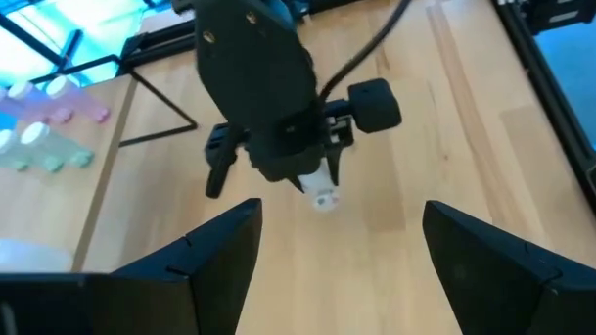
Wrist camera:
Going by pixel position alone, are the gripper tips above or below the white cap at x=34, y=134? below
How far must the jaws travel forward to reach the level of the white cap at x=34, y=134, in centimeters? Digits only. 21.7
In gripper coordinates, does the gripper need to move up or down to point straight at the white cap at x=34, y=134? down
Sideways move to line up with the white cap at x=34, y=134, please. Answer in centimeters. 30.2 left
